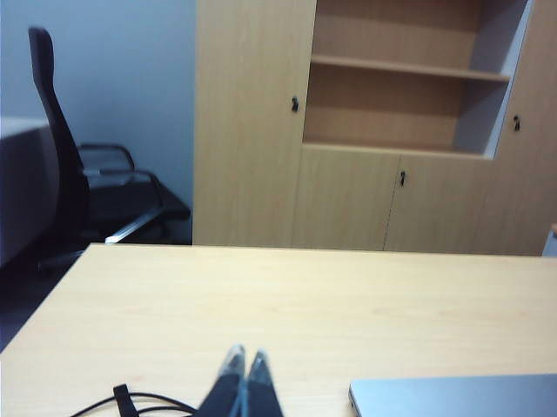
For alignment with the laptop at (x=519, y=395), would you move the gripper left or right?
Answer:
Right
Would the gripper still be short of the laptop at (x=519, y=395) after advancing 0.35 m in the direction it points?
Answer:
No
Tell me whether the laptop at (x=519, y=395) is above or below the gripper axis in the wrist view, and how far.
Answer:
Down 0.299 m
